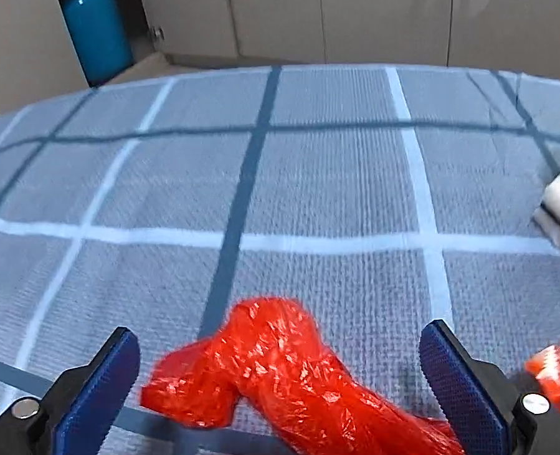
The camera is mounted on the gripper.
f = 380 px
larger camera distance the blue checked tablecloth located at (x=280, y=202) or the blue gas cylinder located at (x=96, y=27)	The blue gas cylinder
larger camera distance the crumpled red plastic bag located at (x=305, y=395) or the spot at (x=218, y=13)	The spot at (x=218, y=13)
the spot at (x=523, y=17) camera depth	77.5 cm
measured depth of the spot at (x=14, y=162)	30.0 cm
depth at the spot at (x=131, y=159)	27.3 cm
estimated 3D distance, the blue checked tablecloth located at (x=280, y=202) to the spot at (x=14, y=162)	26.8 cm
